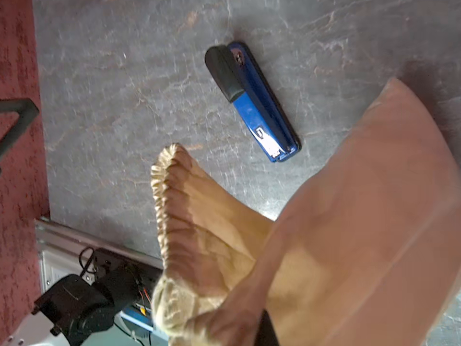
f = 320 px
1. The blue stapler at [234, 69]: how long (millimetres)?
Tip to tip, the blue stapler at [234, 69] measures about 144 mm.
